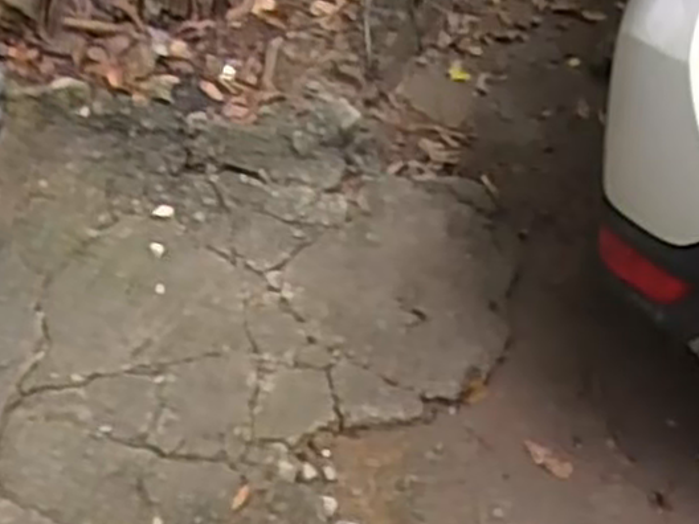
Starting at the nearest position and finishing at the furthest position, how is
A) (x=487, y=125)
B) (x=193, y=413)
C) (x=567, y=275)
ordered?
(x=193, y=413) < (x=567, y=275) < (x=487, y=125)

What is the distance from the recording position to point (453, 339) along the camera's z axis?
1.84 metres

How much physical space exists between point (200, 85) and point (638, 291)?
112.2 centimetres

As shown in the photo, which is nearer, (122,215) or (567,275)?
(122,215)

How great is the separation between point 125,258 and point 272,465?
470 mm

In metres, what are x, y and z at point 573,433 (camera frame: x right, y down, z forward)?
(0.387, 0.296, 1.712)

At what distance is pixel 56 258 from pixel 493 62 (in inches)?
53.11

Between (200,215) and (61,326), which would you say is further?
(200,215)

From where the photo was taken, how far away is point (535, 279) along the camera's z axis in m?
2.01

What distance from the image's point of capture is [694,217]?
118.5 centimetres

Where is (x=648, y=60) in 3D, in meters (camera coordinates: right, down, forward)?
(0.349, -0.236, 1.166)

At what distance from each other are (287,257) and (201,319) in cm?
23.0

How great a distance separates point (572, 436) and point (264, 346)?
552 mm

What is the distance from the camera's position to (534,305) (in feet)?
6.43

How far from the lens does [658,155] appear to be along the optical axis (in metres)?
1.21

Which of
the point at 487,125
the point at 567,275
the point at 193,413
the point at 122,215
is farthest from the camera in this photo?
the point at 487,125

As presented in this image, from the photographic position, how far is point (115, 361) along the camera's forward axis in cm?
161.9

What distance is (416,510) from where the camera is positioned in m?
1.58

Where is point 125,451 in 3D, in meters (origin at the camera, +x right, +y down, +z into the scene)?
(-0.333, 0.283, 1.505)

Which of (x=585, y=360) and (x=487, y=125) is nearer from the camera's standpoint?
(x=585, y=360)

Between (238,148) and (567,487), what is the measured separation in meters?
0.90

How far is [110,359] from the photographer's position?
1619mm

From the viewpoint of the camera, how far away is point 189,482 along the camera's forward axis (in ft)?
4.93
